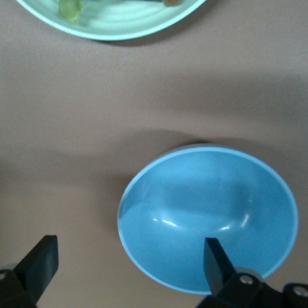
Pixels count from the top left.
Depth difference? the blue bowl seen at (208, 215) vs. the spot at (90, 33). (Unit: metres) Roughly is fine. I'd say 0.06 m.
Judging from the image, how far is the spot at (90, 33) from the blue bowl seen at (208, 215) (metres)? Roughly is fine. Close to 0.19 m.
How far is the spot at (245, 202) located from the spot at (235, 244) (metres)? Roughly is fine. Roughly 0.04 m.
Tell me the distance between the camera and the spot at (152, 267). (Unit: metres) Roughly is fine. Close to 0.22 m.
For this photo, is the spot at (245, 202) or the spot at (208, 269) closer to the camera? Looks like the spot at (208, 269).
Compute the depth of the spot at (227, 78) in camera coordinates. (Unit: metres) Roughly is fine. 0.20 m, roughly.
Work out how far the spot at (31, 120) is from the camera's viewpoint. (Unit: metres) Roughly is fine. Approximately 0.23 m.
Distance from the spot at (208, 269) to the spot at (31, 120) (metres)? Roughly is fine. Somewhere around 0.20 m.
